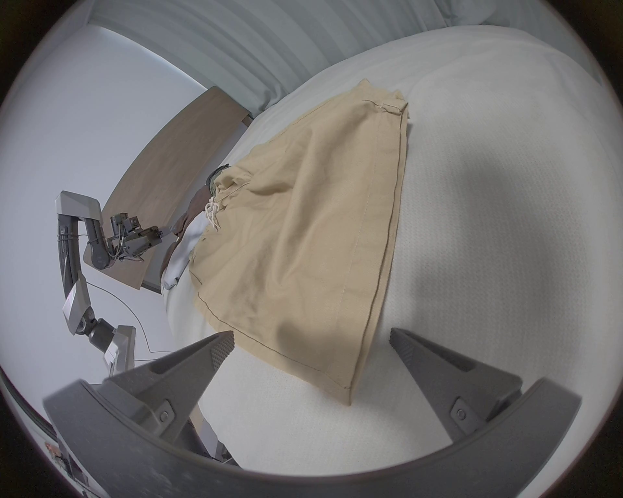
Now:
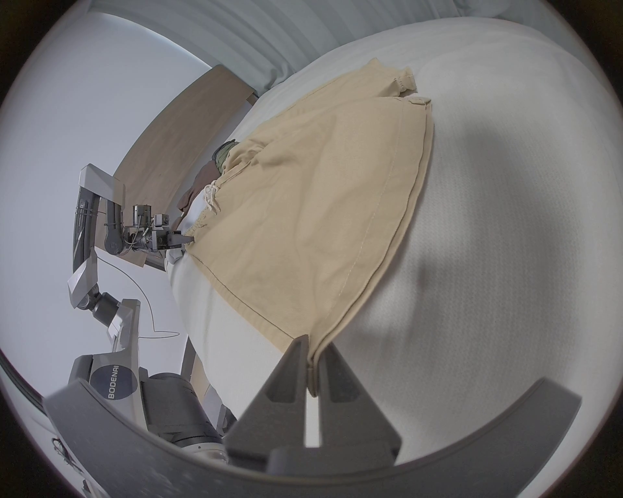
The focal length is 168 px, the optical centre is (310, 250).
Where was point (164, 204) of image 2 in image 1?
[160, 227]
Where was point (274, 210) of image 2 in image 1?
[259, 256]
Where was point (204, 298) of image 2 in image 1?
[196, 335]
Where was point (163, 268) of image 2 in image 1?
[159, 291]
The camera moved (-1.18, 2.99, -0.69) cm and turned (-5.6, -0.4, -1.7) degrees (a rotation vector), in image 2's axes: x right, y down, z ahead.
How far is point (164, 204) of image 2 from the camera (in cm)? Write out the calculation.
In image 1: (160, 227)
Lens distortion: too large to triangulate
Depth: about 74.7 cm
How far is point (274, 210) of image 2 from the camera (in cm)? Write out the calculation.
In image 1: (259, 256)
Lens distortion: small
Corrected for the turn = (259, 256) rotated by (5.6, 0.4, 1.7) degrees = (260, 238)
Shift in y = 238 - 210 = 28 px
Pixels from centre = 238 - 250 = -12 px
Depth = (focal length * move down - pixels from centre * move ahead) / shift = (168 * 2.99 - (-12) * (-0.69)) / 28 = (502.32 - 8.28) / 28 = 494.04 / 28 = 17.6 cm
